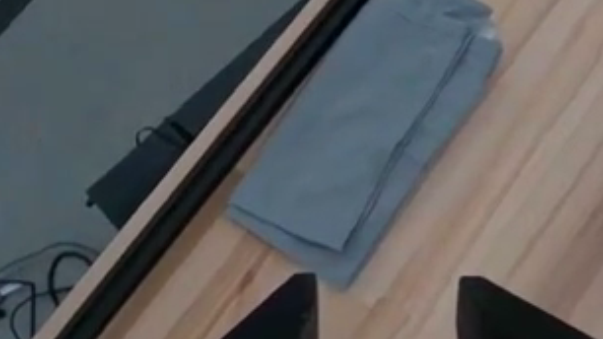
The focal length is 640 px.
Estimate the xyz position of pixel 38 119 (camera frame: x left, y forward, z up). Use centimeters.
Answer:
(61.4, 152.3, 11.6)

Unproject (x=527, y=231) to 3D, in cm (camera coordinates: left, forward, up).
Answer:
(-17.1, 47.4, -4.7)

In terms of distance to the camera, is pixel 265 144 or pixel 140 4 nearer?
pixel 265 144

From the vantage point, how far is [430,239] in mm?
481

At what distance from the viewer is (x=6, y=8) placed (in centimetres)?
163.3

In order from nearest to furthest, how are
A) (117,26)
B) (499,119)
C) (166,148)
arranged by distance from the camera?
(499,119) < (166,148) < (117,26)

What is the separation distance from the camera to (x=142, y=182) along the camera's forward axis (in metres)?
0.886

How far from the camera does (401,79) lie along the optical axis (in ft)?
1.674

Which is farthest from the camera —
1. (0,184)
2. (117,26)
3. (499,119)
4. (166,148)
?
(117,26)

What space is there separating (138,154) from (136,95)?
0.649m

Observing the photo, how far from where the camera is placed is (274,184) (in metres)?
0.496

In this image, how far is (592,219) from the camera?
47.1 cm

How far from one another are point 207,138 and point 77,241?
1.008 meters

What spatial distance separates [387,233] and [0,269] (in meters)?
1.191

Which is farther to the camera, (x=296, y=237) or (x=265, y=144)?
(x=265, y=144)

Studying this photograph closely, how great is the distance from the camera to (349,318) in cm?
47.0

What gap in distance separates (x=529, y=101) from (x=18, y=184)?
1276 millimetres

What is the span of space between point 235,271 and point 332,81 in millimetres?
169

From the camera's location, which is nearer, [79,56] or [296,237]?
[296,237]

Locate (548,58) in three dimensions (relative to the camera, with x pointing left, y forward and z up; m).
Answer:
(-0.202, 0.517, 0.091)

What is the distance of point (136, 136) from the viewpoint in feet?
4.863

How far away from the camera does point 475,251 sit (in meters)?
0.475

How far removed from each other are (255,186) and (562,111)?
9.87 inches
